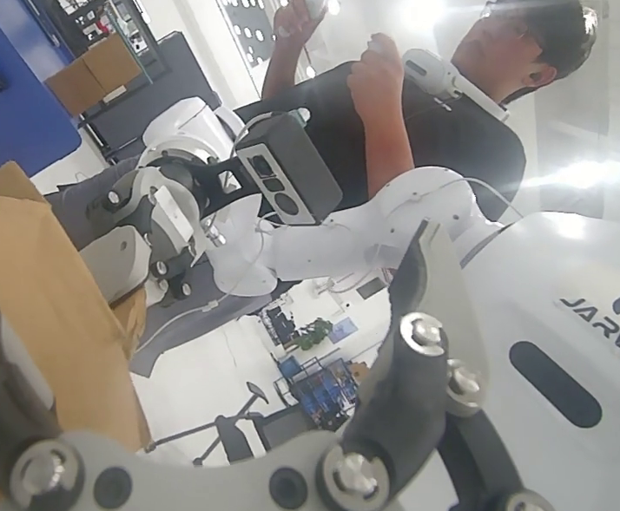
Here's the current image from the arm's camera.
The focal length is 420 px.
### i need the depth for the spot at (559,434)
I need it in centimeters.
34.5 centimeters

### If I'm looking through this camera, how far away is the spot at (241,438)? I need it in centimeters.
229.7 centimeters

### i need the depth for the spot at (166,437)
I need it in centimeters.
234.0 centimeters

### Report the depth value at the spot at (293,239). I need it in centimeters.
58.5 centimeters

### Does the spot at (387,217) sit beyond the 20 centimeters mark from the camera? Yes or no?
Yes

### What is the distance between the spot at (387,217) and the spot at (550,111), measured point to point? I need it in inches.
224.0 inches

